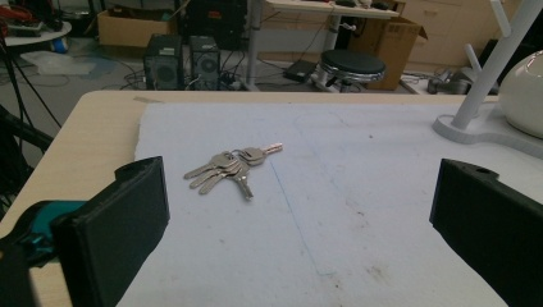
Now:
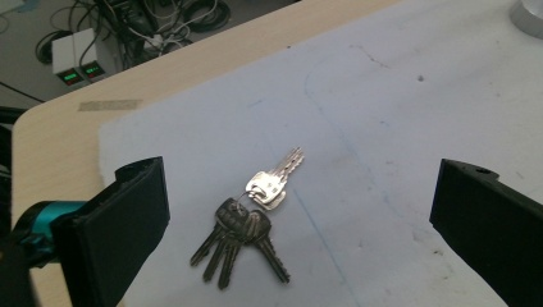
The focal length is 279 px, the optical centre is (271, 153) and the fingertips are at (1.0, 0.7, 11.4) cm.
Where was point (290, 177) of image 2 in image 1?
[270, 155]
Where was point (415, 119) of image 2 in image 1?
[362, 152]
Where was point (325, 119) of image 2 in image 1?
[303, 137]
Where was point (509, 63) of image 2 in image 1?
[428, 144]
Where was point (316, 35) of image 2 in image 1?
[309, 102]
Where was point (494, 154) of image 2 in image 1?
[410, 179]
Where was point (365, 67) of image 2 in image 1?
[336, 123]
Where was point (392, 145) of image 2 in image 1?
[344, 158]
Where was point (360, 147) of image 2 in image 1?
[322, 154]
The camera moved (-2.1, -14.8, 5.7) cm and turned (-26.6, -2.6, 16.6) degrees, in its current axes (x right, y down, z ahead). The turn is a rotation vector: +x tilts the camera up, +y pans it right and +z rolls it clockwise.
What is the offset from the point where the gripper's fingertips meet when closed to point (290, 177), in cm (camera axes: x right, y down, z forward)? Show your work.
Same point in image 1: (270, 155)
Lens distortion: small
With the camera's turn undone = (270, 155) rotated by (26.6, 2.6, -16.6) degrees = (264, 16)
Disparity in y = 16 − 177 = -161 px
Pixels from centre = 16 − 153 = -137 px
Depth = (focal length × move down − pixels from centre × move ahead) / disparity = (279 × (-14.8) − (-137) × 5.7) / (-161) = (-4129.2 − (-780.9)) / (-161) = -3348.3 / (-161) = 20.8 cm
Right of the camera = (x − centre x) × depth / focal length = (290 − 271) × 20.8 / 279 = 1.4 cm
Down from the camera = (y − centre y) × depth / focal length = (177 − 153) × 20.8 / 279 = 1.8 cm
From the fingertips = (right, down, depth) − fingertips = (1.4, 1.8, 20.8) − (1.0, 0.7, 11.4) = (0.4, 1.1, 9.4) cm
Would the fingertips close on that exact spot? no
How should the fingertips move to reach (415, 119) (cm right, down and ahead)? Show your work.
Same point in image 1: (362, 152)
Lens distortion: small
With the camera's turn undone = (362, 152) rotated by (26.6, 2.6, -16.6) degrees = (365, -22)
Disparity in y = -22 − 119 = -141 px
Pixels from centre = -22 − 153 = -175 px
Depth = (focal length × move down − pixels from centre × move ahead) / disparity = (279 × (-14.8) − (-175) × 5.7) / (-141) = (-4129.2 − (-997.5)) / (-141) = -3131.7 / (-141) = 22.2 cm
Right of the camera = (x − centre x) × depth / focal length = (415 − 271) × 22.2 / 279 = 11.5 cm
Down from the camera = (y − centre y) × depth / focal length = (119 − 153) × 22.2 / 279 = -2.7 cm
From the fingertips = (right, down, depth) − fingertips = (11.5, -2.7, 22.2) − (1.0, 0.7, 11.4) = (10.5, -3.4, 10.8) cm
Would the fingertips close on that exact spot? no
